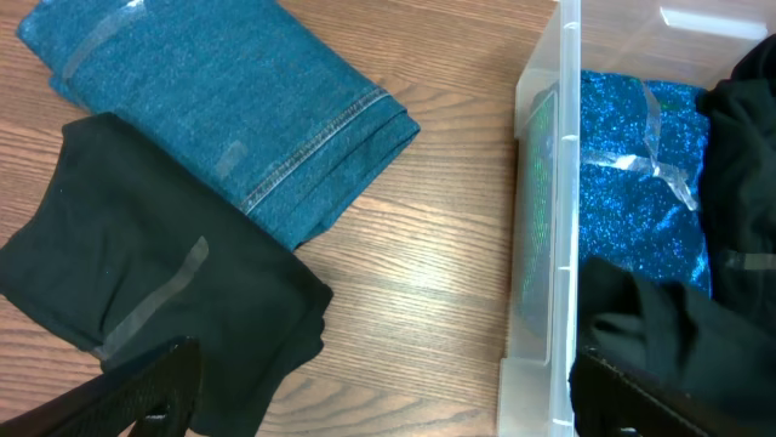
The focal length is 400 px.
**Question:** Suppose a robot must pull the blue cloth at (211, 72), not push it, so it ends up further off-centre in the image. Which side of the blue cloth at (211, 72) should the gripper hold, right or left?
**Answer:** left

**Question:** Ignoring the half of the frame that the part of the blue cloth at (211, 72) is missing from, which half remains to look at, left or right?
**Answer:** left

